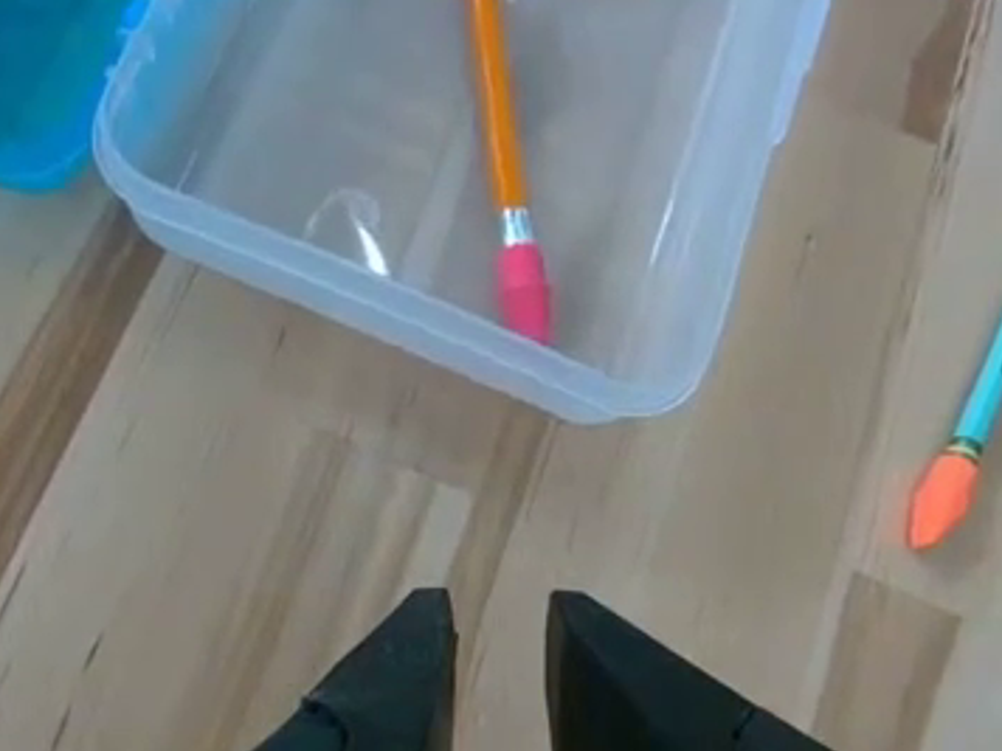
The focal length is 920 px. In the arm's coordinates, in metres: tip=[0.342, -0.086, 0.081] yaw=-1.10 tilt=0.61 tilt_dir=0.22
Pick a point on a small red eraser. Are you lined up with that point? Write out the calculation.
Small red eraser: pixel (522, 257)
Where the gripper would land, going straight down: (404, 667)
Gap right in the picture ≈ 0.025 m
Gap up in the picture ≈ 0.094 m
Picture right, in the arm's axes = (cos(yaw), sin(yaw)) = (cos(-1.10), sin(-1.10)) = (0.454, -0.891)
Picture up, in the arm's axes = (-sin(yaw), cos(yaw)) = (0.891, 0.454)
Move = gap right × picture right + gap up × picture up = 0.025 × (0.454, -0.891) + 0.094 × (0.891, 0.454) = (0.095, 0.020) m
Target = tip + move = (0.342, -0.086) + (0.095, 0.020) = (0.437, -0.066) m
Distance to move = √(0.095² + 0.020²) = 0.097 m
Lined up (within 0.02 m)? 0.097 ≥ 0.02, so no
